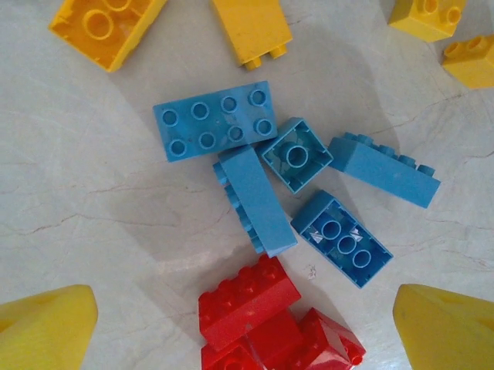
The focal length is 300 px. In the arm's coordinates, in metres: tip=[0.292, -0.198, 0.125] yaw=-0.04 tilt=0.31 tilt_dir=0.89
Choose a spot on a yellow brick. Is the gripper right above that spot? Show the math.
Yellow brick: at (256, 28)
Where the gripper would land: (212, 206)
Gap right in the picture ≈ 0.024 m
Gap up in the picture ≈ 0.102 m
Picture right, in the arm's axes = (cos(yaw), sin(yaw)) = (cos(-0.04), sin(-0.04)) = (0.999, -0.040)
Picture up, in the arm's axes = (-sin(yaw), cos(yaw)) = (0.040, 0.999)
Move = gap right × picture right + gap up × picture up = 0.024 × (0.999, -0.040) + 0.102 × (0.040, 0.999) = (0.028, 0.101) m
New position = tip + move = (0.292, -0.198) + (0.028, 0.101) = (0.320, -0.097) m
Length of the move = √(0.028² + 0.101²) = 0.105 m
Lined up (within 0.02 m)? 0.105 ≥ 0.02, so no
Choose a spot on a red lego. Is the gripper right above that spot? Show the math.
Red lego: at (248, 300)
Where the gripper would land: (212, 206)
Gap right in the picture ≈ 0.018 m
Gap up in the picture ≈ -0.051 m
Picture right, in the arm's axes = (cos(yaw), sin(yaw)) = (cos(-0.04), sin(-0.04)) = (0.999, -0.040)
Picture up, in the arm's axes = (-sin(yaw), cos(yaw)) = (0.040, 0.999)
Move = gap right × picture right + gap up × picture up = 0.018 × (0.999, -0.040) + (-0.051) × (0.040, 0.999) = (0.016, -0.052) m
New position = tip + move = (0.292, -0.198) + (0.016, -0.052) = (0.308, -0.250) m
Length of the move = √(0.016² + (-0.052)²) = 0.054 m
Lined up (within 0.02 m)? 0.054 ≥ 0.02, so no
